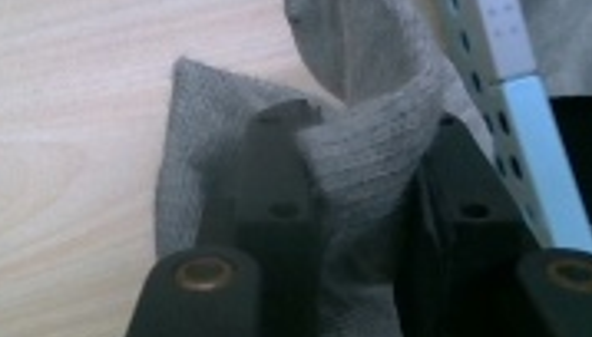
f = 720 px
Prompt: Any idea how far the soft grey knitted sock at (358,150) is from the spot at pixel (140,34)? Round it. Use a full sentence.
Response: The soft grey knitted sock at (358,150) and the spot at pixel (140,34) are 0.19 meters apart.

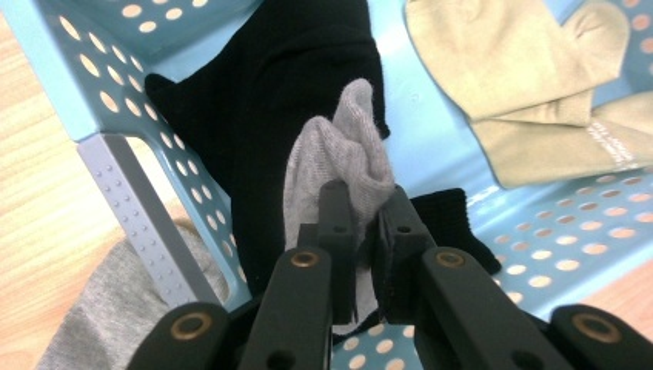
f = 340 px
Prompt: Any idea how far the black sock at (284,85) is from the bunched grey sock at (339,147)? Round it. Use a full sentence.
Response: The black sock at (284,85) and the bunched grey sock at (339,147) are 0.09 meters apart.

